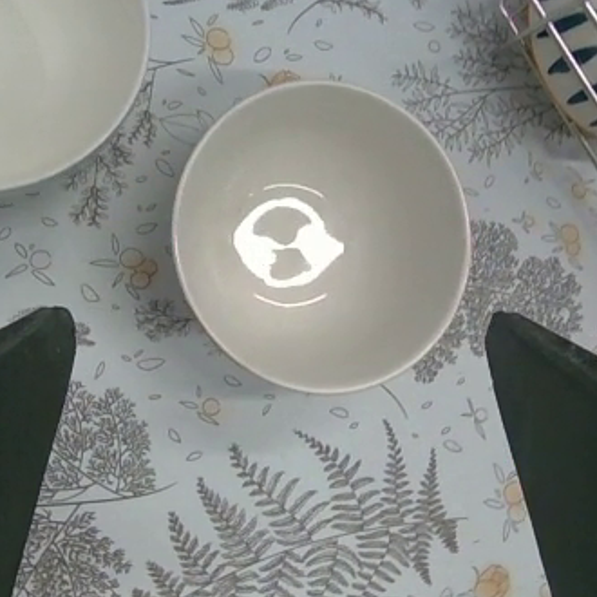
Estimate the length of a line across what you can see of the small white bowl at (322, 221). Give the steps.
Real span ≈ 11.4 cm
Opposite edges: (322, 82), (322, 391)
Apparent span = 391 − 82 = 309 px
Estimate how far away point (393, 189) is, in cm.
30.1
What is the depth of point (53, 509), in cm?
28.2
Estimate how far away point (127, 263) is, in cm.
30.1
